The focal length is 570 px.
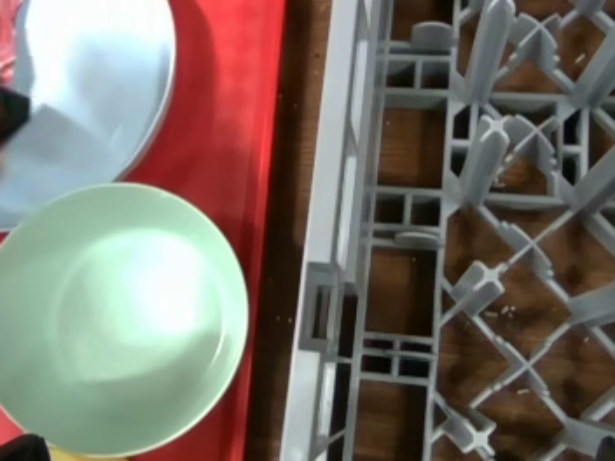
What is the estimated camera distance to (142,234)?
29.0 centimetres

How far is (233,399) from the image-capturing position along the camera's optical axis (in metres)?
0.28

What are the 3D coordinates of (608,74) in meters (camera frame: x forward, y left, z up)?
(0.243, -0.130, 0.067)

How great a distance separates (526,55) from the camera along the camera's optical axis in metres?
0.28

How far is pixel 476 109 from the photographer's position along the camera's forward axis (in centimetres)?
28.2

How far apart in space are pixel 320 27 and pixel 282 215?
0.11m

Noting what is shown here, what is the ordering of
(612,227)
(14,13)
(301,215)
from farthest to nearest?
1. (14,13)
2. (301,215)
3. (612,227)

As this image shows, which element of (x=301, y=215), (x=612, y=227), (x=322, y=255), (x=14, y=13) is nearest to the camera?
(x=322, y=255)

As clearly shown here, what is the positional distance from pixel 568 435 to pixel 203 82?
0.26 m

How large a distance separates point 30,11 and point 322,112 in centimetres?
25.0

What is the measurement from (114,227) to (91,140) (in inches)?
2.85

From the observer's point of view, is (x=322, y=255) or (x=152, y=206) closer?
(x=322, y=255)

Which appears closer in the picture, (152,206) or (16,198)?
(152,206)

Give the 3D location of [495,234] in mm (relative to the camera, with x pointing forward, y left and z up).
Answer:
(279, -93, -2)

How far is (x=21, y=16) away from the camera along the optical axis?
354mm

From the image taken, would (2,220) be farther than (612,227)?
Yes

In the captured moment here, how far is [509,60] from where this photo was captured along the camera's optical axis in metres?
0.28

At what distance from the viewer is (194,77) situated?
0.33 metres

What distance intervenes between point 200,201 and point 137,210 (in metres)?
0.04

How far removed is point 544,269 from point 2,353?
0.25 meters

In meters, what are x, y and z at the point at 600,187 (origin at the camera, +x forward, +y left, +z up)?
(0.238, -0.124, 0.018)

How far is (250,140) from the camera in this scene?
1.030ft

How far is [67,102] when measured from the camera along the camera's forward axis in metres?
0.34
